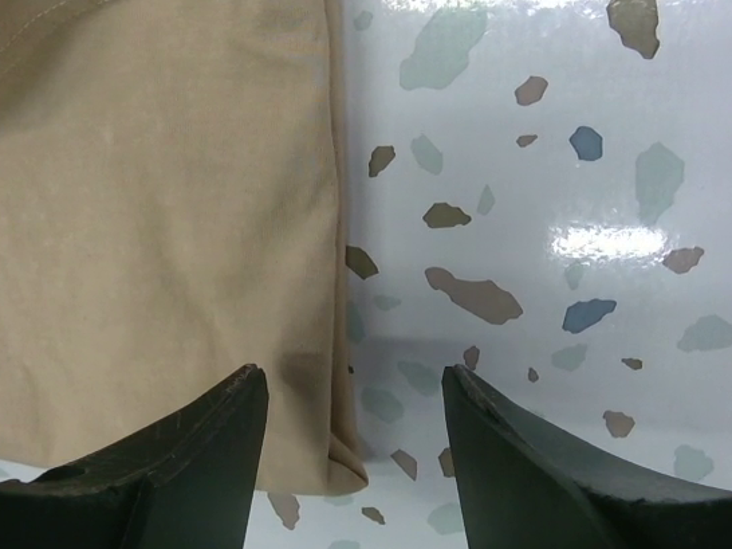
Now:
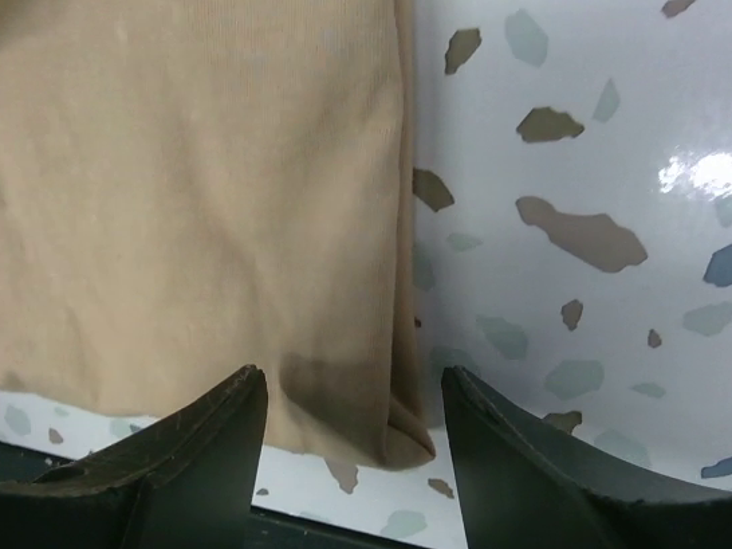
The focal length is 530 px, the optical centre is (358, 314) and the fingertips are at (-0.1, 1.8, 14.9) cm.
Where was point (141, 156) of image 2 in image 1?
[115, 232]
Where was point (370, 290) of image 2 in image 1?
[313, 341]
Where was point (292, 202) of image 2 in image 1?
[249, 271]
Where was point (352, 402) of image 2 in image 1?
[299, 436]
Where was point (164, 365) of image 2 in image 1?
[123, 416]
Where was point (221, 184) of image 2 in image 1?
[188, 257]
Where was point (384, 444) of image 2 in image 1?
[325, 475]
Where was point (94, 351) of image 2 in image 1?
[50, 407]
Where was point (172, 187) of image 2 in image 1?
[143, 258]
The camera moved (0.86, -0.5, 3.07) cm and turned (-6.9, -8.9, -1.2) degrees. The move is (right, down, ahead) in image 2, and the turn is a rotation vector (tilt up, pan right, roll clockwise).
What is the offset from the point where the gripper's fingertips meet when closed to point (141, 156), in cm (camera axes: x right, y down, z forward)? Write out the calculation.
Match in image 1: (115, 232)
Lens distortion: small
Corrected for the turn = (115, 232) rotated by (6.9, 8.9, 1.2) degrees = (206, 167)
Disparity in x = 206 - 141 = 65 px
Pixels from centre = 206 - 358 = -152 px
Depth = (focal length * move right - pixels from centre * move ahead) / disparity = (530 * 0.86 - (-152) * 3.07) / 65 = (455.8 - (-466.64)) / 65 = 922.44 / 65 = 14.2 cm
Right of the camera = (x - centre x) * depth / focal length = (141 - 358) * 14.2 / 530 = -5.8 cm
Down from the camera = (y - centre y) * depth / focal length = (156 - 314) * 14.2 / 530 = -4.2 cm
From the fingertips = (right, down, depth) - fingertips = (-5.8, -4.2, 14.2) - (-0.1, 1.8, 14.9) = (-5.7, -6.0, -0.7) cm
If I closed now, would that point be between the fingertips? no
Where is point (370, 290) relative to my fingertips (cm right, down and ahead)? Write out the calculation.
Match in image 1: (313, 341)
Lens distortion: small
Corrected for the turn = (313, 341) rotated by (6.9, 8.9, 1.2) degrees = (396, 277)
Disparity in x = 396 - 370 = 26 px
Pixels from centre = 396 - 358 = 38 px
Depth = (focal length * move right - pixels from centre * move ahead) / disparity = (530 * 0.86 - 38 * 3.07) / 26 = (455.8 - 116.66) / 26 = 339.14 / 26 = 13.0 cm
Right of the camera = (x - centre x) * depth / focal length = (370 - 358) * 13.0 / 530 = 0.3 cm
Down from the camera = (y - centre y) * depth / focal length = (290 - 314) * 13.0 / 530 = -0.6 cm
From the fingertips = (right, down, depth) - fingertips = (0.3, -0.6, 13.0) - (-0.1, 1.8, 14.9) = (0.4, -2.4, -1.9) cm
If I closed now, would that point be between the fingertips? no
